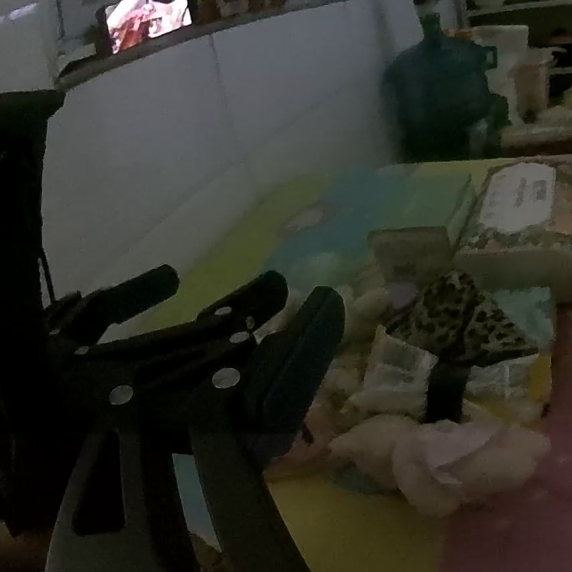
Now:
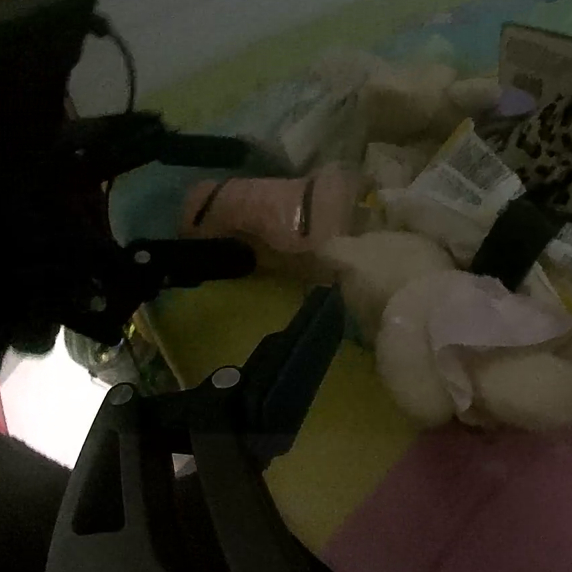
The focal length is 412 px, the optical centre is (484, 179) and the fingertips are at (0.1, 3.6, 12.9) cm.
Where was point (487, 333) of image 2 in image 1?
[452, 452]
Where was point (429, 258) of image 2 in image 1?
[399, 425]
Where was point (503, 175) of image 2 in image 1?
[419, 356]
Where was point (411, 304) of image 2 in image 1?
[404, 455]
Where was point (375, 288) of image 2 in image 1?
[376, 456]
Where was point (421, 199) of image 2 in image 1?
[377, 394]
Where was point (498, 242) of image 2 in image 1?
[435, 398]
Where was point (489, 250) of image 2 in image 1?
[432, 404]
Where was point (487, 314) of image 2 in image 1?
[447, 442]
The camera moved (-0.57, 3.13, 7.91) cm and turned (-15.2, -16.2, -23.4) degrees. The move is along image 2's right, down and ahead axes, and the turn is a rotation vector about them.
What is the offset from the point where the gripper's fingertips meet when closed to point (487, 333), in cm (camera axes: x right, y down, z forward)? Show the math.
In image 1: (452, 452)
Lens distortion: too large to triangulate
Depth: about 10.5 cm
Right of the camera: about 0.1 cm
Down from the camera: about 4.1 cm
Offset = (right, down, depth) - fingertips = (0.1, 4.1, 10.5) - (0.1, 3.6, 12.9) = (0.0, 0.5, -2.4) cm
Between the fingers? yes
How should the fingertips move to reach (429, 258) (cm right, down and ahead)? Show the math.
In image 1: (399, 425)
Lens distortion: too large to triangulate
Depth: about 13.6 cm
Right of the camera = (x - centre x) * depth / focal length = (429 - 484) * 13.6 / 412 = -1.8 cm
Down from the camera = (y - centre y) * depth / focal length = (258 - 179) * 13.6 / 412 = 2.6 cm
Offset = (right, down, depth) - fingertips = (-1.8, 2.6, 13.6) - (0.1, 3.6, 12.9) = (-1.9, -1.0, 0.7) cm
Between the fingers? maybe
